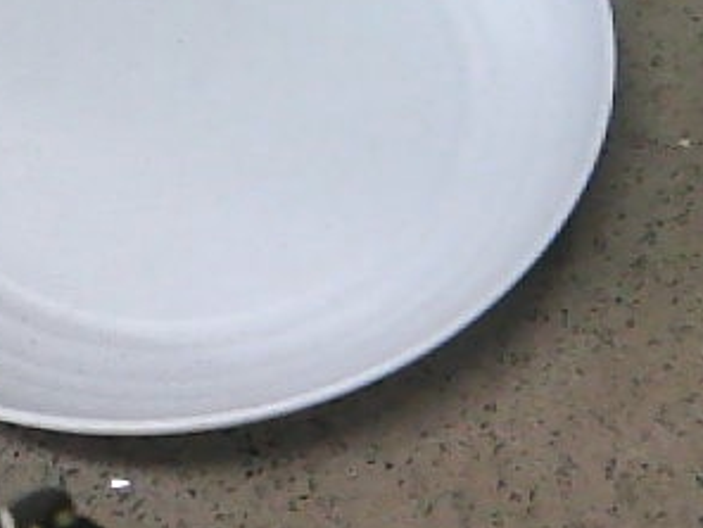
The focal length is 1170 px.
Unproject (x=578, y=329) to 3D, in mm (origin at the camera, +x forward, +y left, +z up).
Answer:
(292, -57, -16)

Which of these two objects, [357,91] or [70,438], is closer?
[70,438]

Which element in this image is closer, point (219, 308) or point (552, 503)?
point (552, 503)

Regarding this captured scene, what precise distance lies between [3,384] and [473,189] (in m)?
0.125

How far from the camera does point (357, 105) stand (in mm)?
324

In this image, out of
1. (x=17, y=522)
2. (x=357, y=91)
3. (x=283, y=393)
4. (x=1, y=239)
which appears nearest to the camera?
(x=17, y=522)

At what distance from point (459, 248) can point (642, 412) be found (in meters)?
0.060

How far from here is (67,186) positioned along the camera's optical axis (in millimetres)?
312

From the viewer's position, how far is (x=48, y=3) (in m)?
0.342

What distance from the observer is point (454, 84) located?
32.5cm

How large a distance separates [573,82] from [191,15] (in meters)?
0.113

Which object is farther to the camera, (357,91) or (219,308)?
(357,91)

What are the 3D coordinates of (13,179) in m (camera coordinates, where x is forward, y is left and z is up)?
(0.314, 0.089, 0.022)

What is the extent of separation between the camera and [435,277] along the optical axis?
0.945ft

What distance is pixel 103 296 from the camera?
0.973 feet

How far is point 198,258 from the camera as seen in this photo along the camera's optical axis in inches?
11.86

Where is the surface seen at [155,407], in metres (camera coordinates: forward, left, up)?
(0.264, 0.043, -0.032)

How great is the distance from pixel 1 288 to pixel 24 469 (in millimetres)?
48

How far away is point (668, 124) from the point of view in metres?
0.324

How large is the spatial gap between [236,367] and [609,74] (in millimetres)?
119

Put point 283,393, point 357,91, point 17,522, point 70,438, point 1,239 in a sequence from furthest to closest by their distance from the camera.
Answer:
point 357,91 > point 1,239 > point 70,438 > point 283,393 > point 17,522

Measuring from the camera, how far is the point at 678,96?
0.330m
